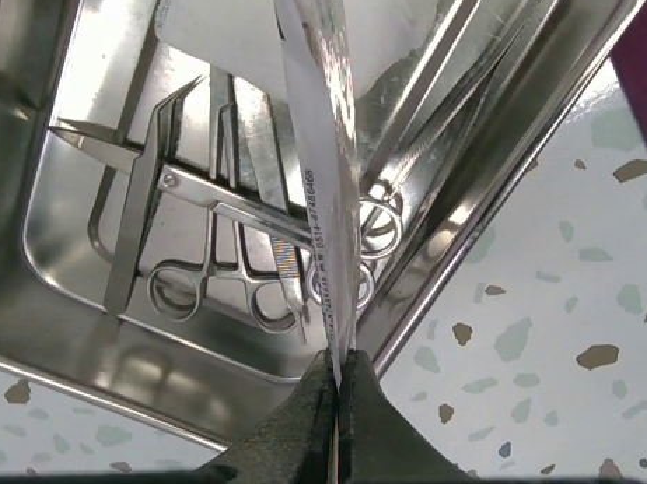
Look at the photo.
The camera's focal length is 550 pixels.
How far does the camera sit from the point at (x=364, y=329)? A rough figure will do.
The point at (x=364, y=329) sits about 23cm away.

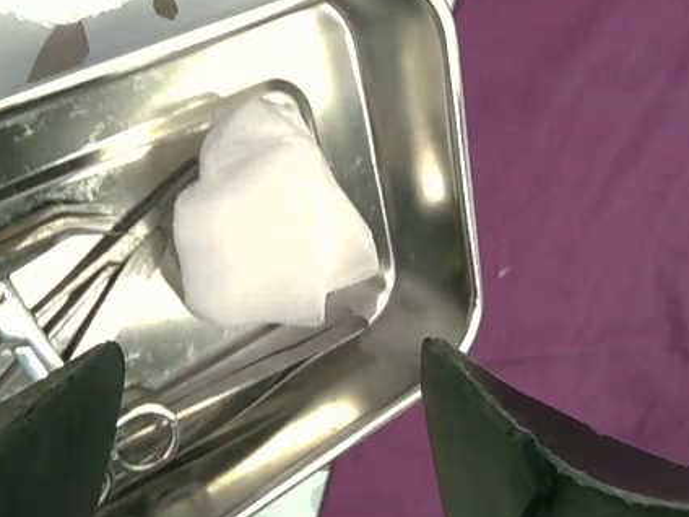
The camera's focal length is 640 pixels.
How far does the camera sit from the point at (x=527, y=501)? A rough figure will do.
The point at (x=527, y=501) sits about 8cm away.

